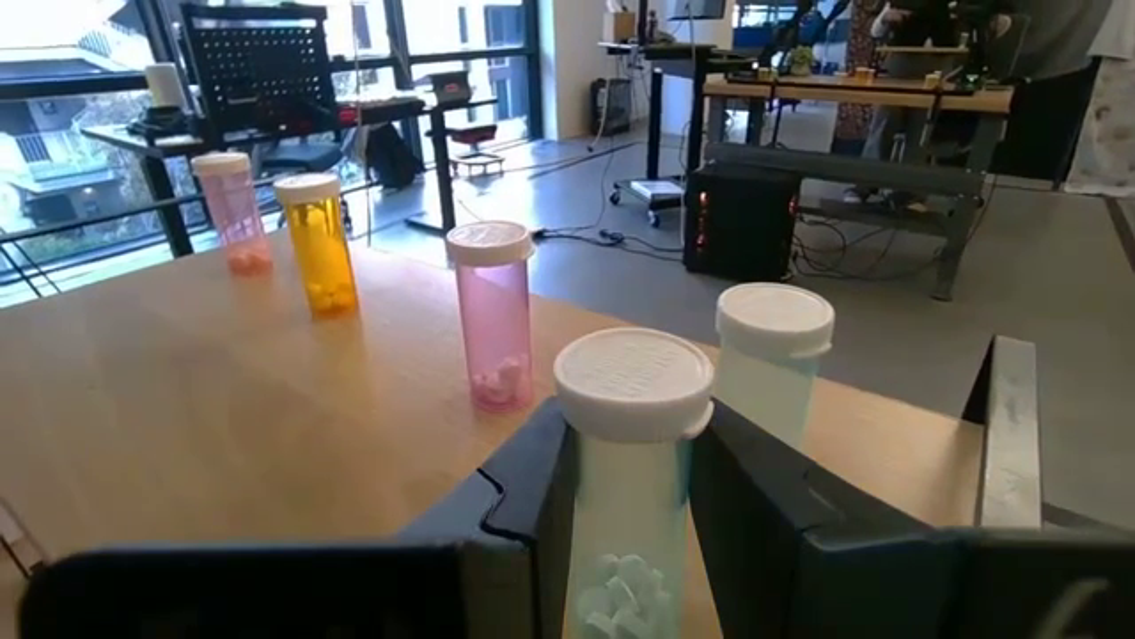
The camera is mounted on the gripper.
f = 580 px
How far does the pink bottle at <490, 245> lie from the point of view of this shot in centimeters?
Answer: 17.6
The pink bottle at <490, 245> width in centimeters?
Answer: 2.2
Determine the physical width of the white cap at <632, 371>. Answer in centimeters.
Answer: 2.4
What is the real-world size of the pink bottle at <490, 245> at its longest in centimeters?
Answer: 6.6
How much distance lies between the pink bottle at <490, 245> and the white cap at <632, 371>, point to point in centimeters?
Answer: 9.5
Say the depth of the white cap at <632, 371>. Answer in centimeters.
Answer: 9.3
